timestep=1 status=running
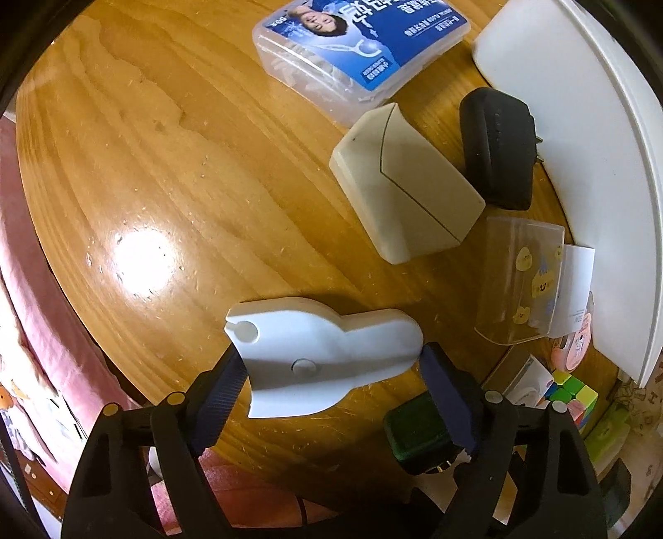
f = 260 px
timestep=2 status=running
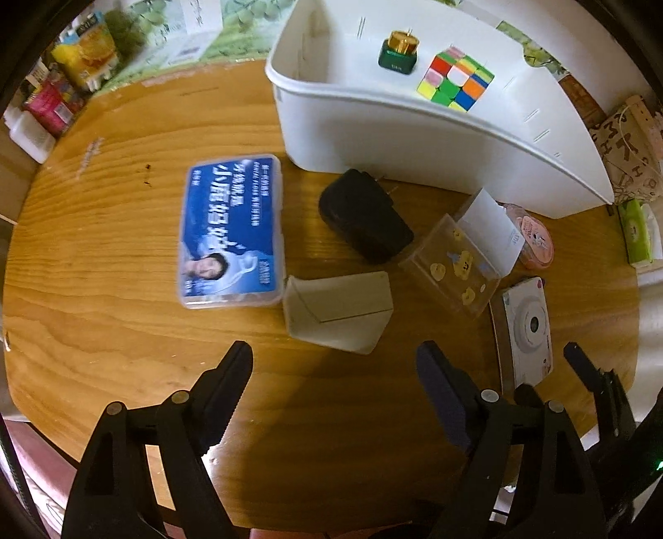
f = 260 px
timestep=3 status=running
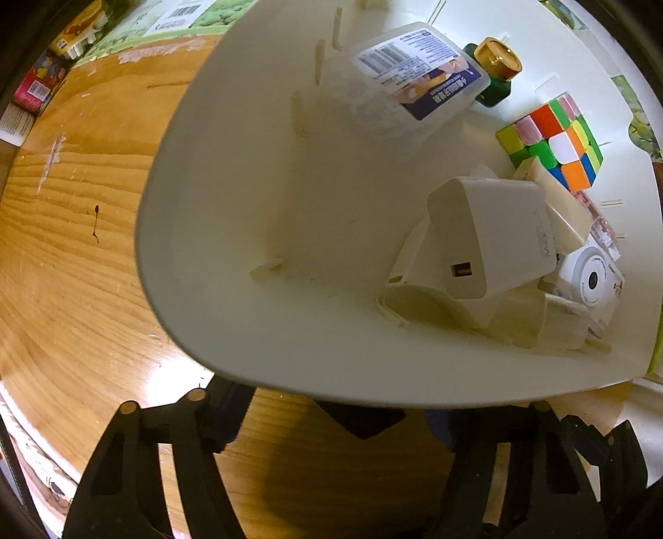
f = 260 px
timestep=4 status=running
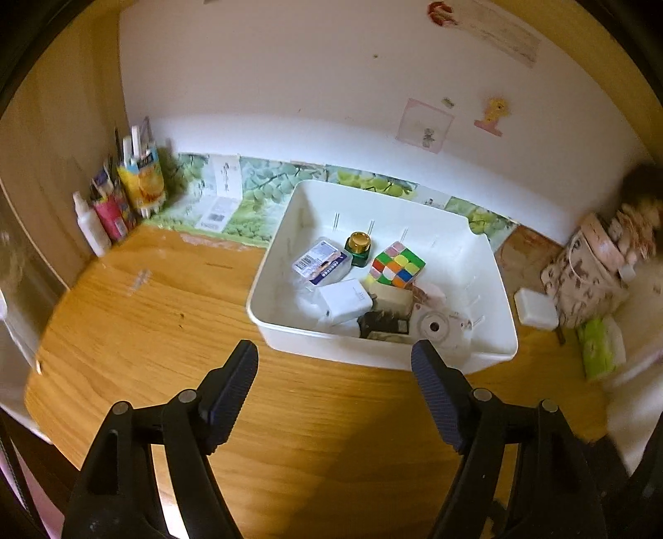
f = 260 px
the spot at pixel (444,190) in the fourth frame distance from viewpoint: 0.38 meters.
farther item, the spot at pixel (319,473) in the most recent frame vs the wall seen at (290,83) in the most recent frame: The wall seen at (290,83) in the most recent frame.
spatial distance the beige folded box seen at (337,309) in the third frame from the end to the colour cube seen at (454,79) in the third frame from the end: 0.23 meters.
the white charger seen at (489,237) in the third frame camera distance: 0.08 meters.
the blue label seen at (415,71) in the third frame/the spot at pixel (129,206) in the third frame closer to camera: The blue label seen at (415,71) in the third frame.
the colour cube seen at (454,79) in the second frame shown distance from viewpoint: 0.16 meters.
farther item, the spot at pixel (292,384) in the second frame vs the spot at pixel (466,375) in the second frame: The spot at pixel (292,384) in the second frame.
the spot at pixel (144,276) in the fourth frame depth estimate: 0.33 meters.
